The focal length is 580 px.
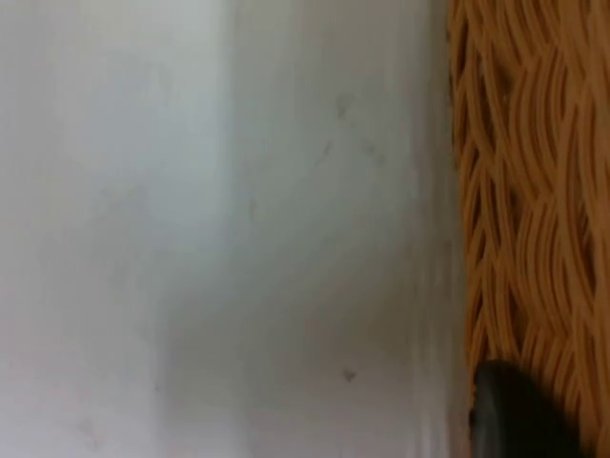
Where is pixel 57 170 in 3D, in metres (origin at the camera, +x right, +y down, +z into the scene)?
(-0.053, -0.015, 0.125)

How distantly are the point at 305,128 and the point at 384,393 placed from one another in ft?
0.230

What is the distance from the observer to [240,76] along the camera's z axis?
14.0 cm

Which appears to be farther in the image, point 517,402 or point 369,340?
point 369,340

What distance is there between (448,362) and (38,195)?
10.4cm

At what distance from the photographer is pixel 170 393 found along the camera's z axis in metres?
0.132

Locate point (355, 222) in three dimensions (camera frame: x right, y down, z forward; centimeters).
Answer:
(1.2, -0.4, 14.8)

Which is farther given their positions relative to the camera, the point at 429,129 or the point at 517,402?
the point at 429,129

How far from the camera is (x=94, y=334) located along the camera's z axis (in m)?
0.127

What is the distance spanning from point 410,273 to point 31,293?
8.9cm

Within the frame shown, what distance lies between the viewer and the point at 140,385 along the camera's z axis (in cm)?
13.0

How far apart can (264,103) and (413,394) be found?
83 mm

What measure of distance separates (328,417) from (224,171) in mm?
65

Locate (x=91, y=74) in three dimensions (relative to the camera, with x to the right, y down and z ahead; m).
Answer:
(-0.047, -0.036, 0.128)

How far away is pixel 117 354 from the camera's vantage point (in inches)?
5.06

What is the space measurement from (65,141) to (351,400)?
0.295 feet

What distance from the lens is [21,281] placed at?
0.402 ft

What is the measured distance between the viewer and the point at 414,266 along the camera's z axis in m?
0.152

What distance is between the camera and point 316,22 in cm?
14.6

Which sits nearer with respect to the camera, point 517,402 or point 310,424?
point 517,402

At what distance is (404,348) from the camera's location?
0.499 feet
